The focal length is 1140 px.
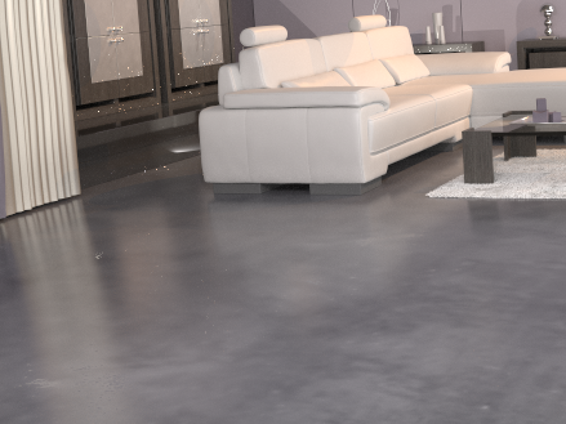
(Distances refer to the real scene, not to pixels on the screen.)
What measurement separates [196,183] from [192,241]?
1.62 metres

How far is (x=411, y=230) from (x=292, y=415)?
212 cm

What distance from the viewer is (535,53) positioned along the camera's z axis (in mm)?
8956

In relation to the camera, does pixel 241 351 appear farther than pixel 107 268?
No

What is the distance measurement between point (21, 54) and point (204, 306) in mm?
2542

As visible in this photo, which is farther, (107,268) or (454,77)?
(454,77)

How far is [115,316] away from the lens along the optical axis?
381cm

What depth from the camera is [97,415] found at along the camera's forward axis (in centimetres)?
290

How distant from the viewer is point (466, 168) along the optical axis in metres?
5.73

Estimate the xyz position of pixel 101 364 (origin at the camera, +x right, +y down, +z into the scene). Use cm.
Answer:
(-51, 43, 331)

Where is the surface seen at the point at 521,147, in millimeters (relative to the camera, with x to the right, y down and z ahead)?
(1367, -368, 6480)

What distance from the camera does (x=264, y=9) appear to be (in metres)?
10.4

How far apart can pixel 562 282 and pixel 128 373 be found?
148 cm

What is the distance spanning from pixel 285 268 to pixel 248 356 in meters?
1.04

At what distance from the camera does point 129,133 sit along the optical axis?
7.00 meters

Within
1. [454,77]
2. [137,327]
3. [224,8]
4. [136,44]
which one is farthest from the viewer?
[224,8]

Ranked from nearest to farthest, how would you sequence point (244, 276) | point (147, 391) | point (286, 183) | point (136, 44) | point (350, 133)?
point (147, 391), point (244, 276), point (350, 133), point (286, 183), point (136, 44)

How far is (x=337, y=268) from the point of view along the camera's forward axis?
4.22 metres

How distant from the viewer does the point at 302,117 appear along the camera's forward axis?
5757 mm

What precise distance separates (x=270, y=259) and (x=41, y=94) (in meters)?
2.13

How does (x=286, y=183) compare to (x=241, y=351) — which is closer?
(x=241, y=351)

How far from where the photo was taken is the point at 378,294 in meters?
3.82

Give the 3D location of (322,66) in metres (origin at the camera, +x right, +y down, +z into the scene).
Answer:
(0.24, -0.87, 6.75)
